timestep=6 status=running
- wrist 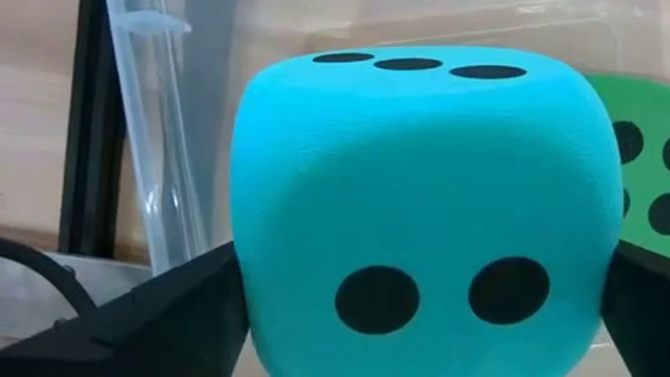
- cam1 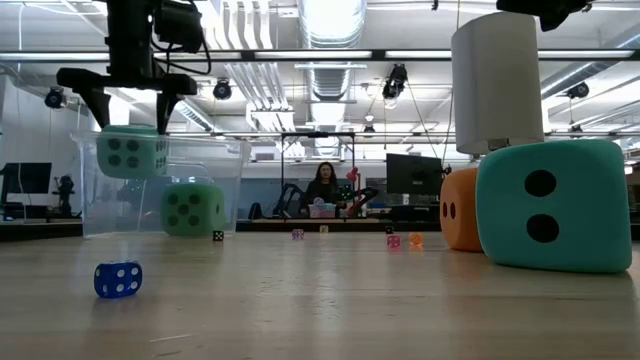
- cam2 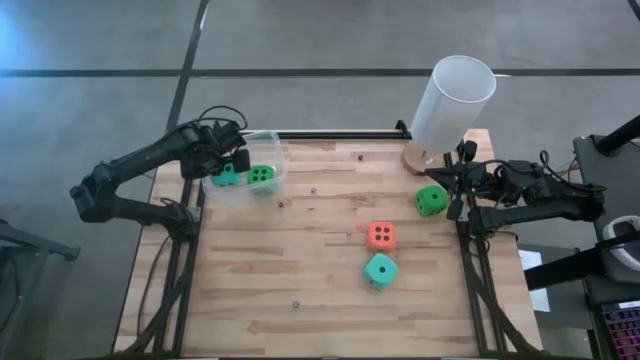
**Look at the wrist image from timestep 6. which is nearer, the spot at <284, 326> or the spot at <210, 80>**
The spot at <284, 326>

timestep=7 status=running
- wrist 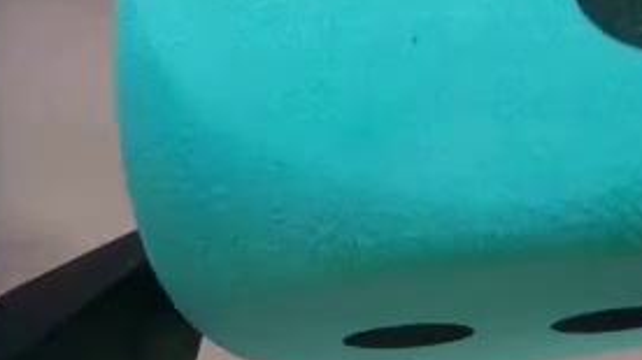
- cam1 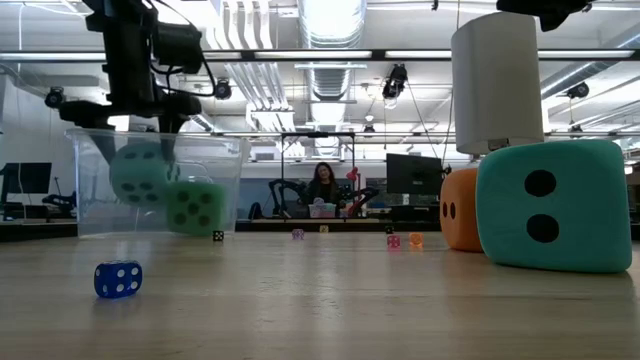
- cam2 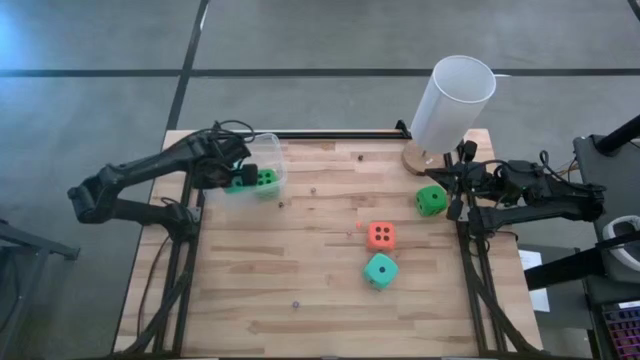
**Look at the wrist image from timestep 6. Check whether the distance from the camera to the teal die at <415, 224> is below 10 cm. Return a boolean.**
True

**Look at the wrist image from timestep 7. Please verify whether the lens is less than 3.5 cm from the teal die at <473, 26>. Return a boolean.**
False

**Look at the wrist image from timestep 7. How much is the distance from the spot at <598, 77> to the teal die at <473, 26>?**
About 1.3 cm

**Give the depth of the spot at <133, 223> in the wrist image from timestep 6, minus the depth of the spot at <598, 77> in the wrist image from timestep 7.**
20.8 cm

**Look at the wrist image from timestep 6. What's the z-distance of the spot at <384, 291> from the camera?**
About 8.4 cm

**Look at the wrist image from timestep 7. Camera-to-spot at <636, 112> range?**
About 6.7 cm

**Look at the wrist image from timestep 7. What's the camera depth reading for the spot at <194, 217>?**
About 7.4 cm

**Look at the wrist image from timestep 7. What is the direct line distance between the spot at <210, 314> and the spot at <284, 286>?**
About 1.1 cm

